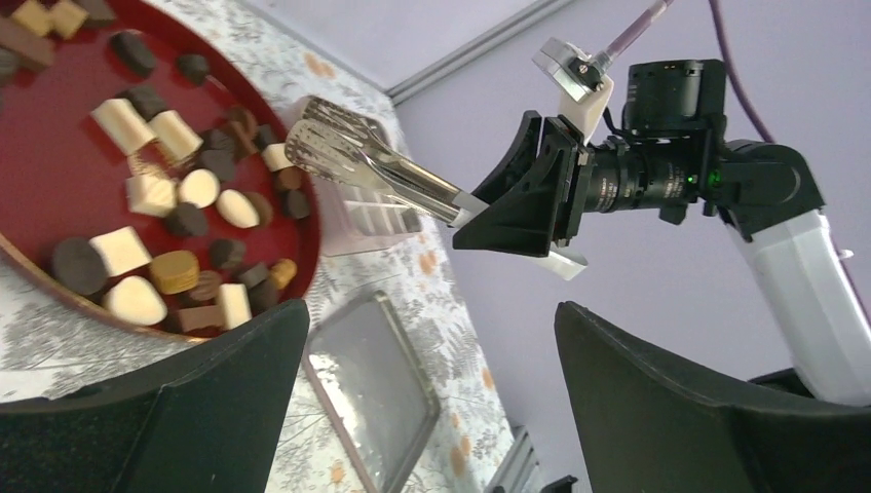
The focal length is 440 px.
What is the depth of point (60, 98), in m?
0.300
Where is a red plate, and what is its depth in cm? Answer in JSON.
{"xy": [62, 159], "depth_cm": 28.6}
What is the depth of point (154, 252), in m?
0.317
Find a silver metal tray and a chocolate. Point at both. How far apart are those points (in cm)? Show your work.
Silver metal tray: at (361, 364), depth ≈ 48.7 cm
Chocolate: at (80, 272), depth ≈ 25.6 cm
Gap in the image plane ≈ 16.8 cm
Depth gap = 48.7 - 25.6 = 23.1 cm
Total distance = √(gap in the image plane² + depth gap²) = √(16.8² + 23.1²) = 28.6 cm
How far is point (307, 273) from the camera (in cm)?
43.2
